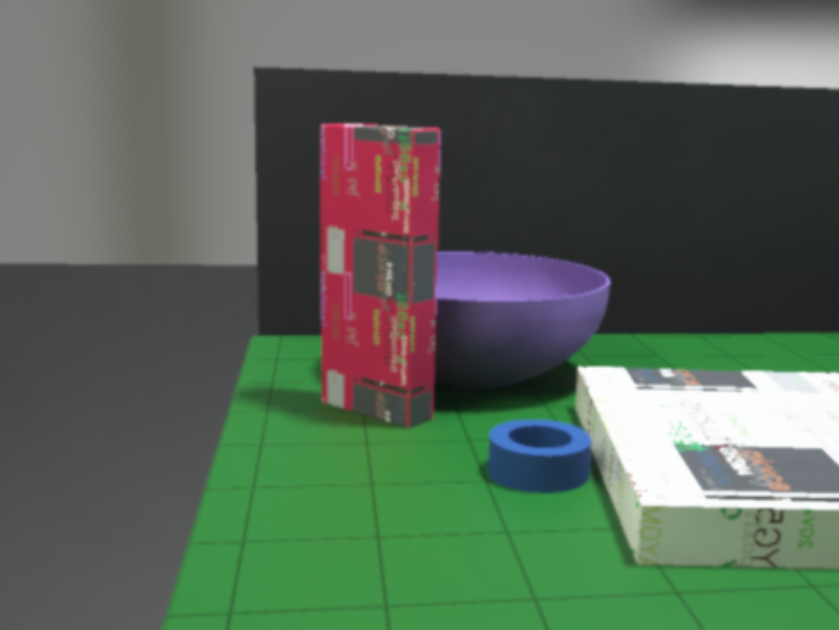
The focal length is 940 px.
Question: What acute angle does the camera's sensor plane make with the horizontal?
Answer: 77 degrees

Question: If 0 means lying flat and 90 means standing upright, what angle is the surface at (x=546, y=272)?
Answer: 86 degrees

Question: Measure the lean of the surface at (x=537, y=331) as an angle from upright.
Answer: 13 degrees

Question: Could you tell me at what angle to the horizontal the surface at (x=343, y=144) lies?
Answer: 90 degrees

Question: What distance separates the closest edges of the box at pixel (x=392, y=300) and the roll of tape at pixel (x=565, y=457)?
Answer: 64 mm

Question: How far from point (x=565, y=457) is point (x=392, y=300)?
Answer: 137 mm

